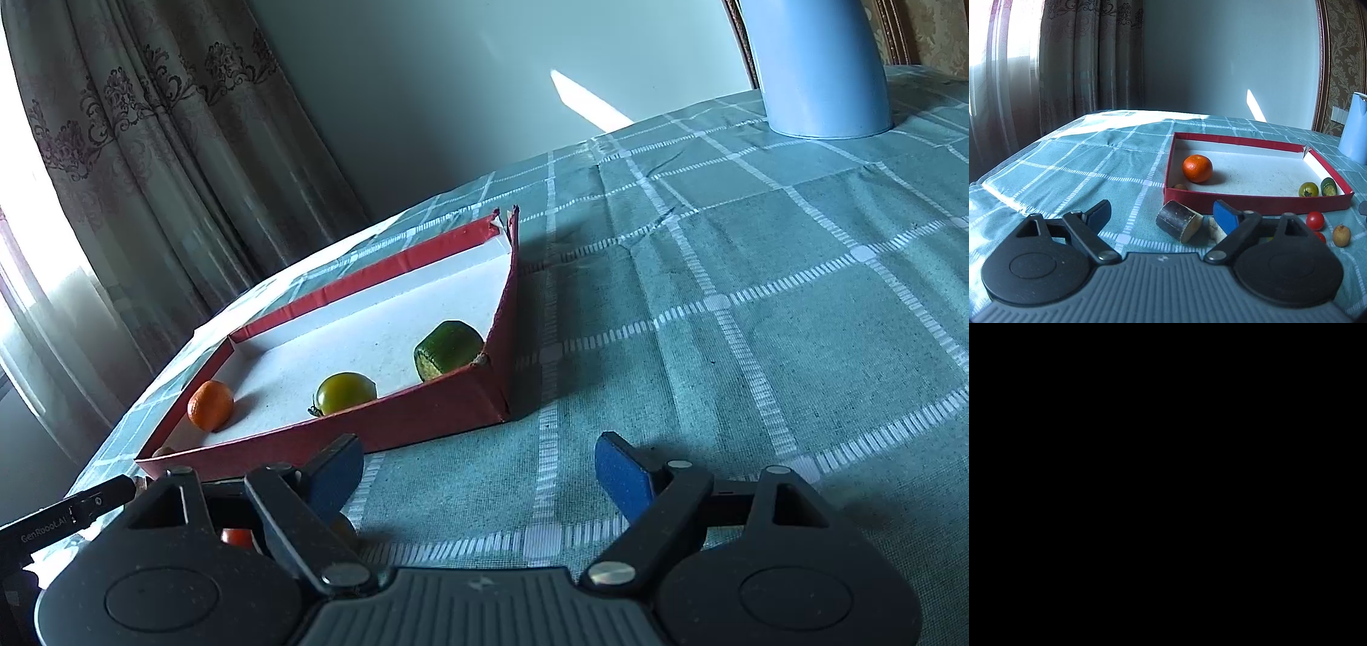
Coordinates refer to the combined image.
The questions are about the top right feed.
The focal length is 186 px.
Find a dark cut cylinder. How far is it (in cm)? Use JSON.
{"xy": [1179, 221], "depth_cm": 16.0}
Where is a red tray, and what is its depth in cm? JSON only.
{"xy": [1255, 201], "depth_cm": 18.6}
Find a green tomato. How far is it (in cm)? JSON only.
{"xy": [1308, 189], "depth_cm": 20.2}
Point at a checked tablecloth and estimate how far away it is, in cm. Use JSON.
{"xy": [1068, 174], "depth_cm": 27.0}
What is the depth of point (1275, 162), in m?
0.328
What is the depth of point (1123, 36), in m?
1.010
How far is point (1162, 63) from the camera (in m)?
1.197
